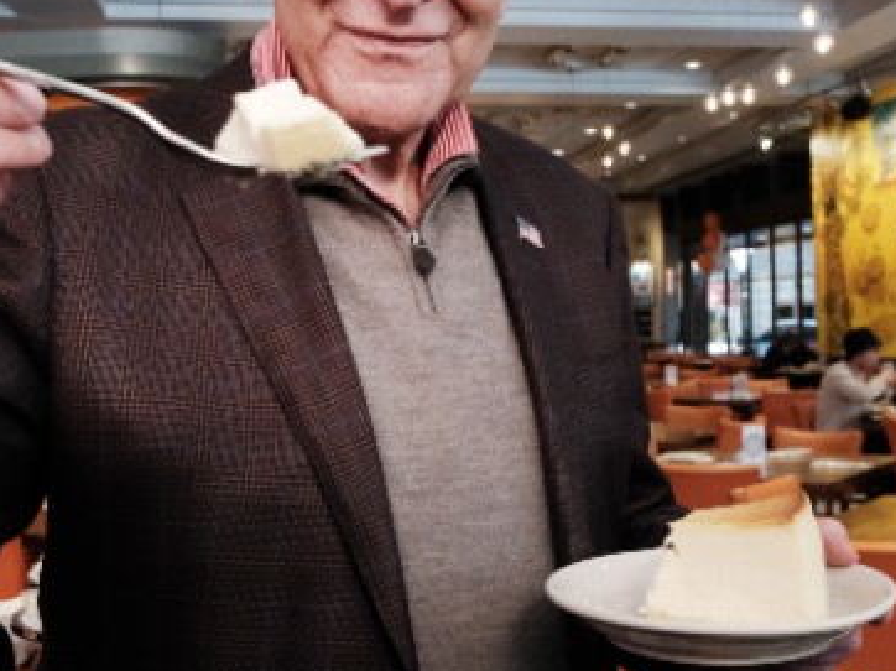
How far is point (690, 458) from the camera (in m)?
5.062
